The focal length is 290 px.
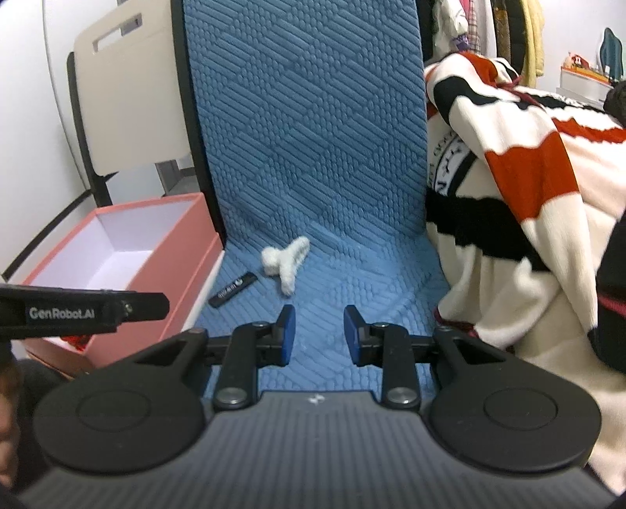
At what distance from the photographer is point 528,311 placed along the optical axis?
181 mm

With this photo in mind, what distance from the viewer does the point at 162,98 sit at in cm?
41.3

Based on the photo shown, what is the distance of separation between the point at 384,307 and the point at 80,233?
0.61 m

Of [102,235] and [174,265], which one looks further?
[102,235]

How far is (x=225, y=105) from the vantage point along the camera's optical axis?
0.41 m

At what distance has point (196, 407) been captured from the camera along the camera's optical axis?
0.162 ft

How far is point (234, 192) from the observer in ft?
1.57

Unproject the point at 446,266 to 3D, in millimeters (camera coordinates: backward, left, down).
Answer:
(-391, -187, 35)

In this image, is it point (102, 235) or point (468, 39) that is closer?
point (102, 235)

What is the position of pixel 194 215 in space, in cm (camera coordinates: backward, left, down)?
(-44.4, 19.8, -4.3)

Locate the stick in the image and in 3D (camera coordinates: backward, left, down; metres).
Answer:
(233, 289), at (-0.438, 0.129, 0.074)

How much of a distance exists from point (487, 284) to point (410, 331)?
0.12m

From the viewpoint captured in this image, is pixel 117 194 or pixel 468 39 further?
pixel 468 39

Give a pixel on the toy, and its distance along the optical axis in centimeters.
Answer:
(285, 259), 43.3 centimeters

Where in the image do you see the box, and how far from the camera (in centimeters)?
(129,259), 55.0 centimeters

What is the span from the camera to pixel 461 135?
13.52 inches

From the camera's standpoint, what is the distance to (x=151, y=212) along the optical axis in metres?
0.51

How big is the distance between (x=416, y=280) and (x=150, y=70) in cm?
56.7

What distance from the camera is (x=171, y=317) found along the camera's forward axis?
14.22 inches

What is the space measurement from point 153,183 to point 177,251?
28.75 inches
